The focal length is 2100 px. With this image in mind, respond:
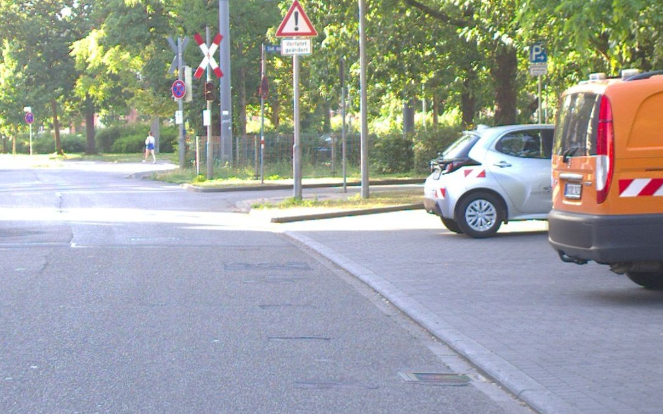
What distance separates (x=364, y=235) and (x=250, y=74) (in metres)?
42.0

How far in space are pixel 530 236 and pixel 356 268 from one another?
4.27m

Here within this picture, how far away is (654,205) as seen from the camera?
1746 centimetres

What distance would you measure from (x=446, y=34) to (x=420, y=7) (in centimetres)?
160

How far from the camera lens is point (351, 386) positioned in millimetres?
13079

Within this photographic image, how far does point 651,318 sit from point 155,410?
598 cm

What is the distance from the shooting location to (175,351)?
15.0 meters

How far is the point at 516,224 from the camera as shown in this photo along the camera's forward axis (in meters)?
28.2

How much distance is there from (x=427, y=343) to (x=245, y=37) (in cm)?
5376

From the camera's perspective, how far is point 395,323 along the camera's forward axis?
1738 centimetres

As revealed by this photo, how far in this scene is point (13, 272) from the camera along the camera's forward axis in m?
23.3

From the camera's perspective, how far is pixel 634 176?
57.3 feet

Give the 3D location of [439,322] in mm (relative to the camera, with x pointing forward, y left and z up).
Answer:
(17104, -875, -928)

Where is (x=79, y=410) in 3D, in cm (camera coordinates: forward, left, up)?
(1184, 142, -114)

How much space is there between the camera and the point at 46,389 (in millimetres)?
12761

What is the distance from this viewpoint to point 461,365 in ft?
47.6

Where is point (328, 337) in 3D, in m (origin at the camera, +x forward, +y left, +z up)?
(16.25, 0.02, -1.00)
